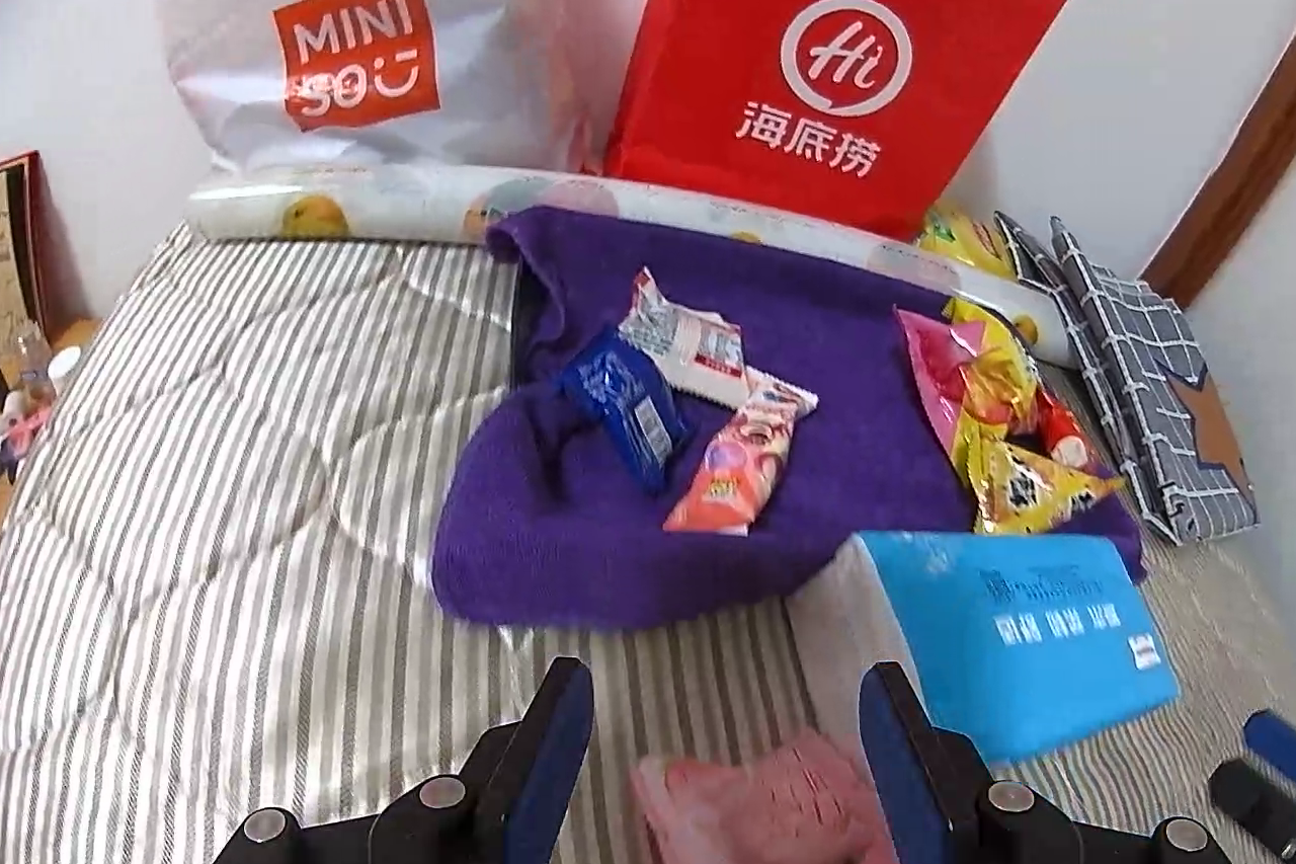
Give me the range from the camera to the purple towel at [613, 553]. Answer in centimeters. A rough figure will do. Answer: roughly 19 centimeters
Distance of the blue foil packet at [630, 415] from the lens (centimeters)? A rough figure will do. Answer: roughly 23 centimeters
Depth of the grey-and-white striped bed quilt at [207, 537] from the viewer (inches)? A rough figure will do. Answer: roughly 7 inches
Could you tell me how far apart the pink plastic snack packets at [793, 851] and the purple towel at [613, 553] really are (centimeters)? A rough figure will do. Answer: roughly 11 centimeters
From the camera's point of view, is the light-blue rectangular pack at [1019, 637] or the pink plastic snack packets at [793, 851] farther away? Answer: the light-blue rectangular pack
